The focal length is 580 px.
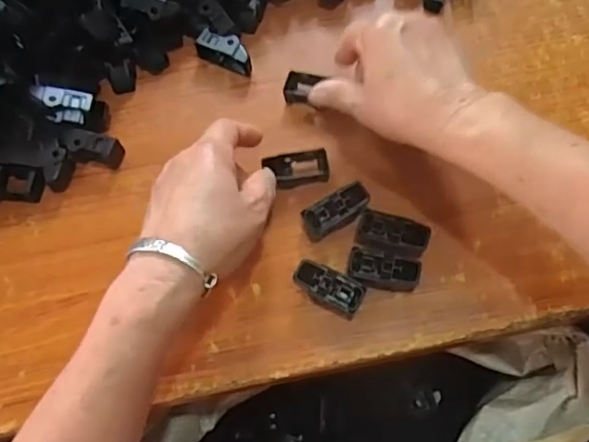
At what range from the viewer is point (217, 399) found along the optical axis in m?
0.510

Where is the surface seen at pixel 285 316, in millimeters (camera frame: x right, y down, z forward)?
(-6, 67, 412)

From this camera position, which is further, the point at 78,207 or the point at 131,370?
the point at 78,207

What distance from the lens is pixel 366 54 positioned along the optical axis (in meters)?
0.381

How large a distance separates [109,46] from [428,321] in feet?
1.064

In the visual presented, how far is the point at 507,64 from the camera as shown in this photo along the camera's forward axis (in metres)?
0.470

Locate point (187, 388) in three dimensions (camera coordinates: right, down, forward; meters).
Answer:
(-0.073, 0.114, 0.399)

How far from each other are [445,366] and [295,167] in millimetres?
272

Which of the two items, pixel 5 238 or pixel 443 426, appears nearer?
pixel 5 238

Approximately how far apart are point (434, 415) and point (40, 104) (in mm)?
444

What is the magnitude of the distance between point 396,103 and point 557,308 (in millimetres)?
185

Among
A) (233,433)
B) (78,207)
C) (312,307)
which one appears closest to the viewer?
(312,307)

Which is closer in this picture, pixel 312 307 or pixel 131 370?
pixel 131 370

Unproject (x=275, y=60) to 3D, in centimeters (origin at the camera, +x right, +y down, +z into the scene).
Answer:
(-1.7, -13.9, 49.4)

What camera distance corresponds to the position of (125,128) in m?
0.476

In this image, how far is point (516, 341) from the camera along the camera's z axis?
1.625 ft

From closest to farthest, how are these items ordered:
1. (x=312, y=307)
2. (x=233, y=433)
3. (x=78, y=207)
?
(x=312, y=307)
(x=78, y=207)
(x=233, y=433)

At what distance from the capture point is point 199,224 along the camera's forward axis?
329 mm

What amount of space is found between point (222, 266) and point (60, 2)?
0.869 feet

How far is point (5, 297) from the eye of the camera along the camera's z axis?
42.8cm

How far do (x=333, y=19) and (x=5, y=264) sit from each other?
33.3cm

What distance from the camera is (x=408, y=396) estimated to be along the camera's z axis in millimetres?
550

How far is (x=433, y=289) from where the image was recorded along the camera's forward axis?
1.348ft
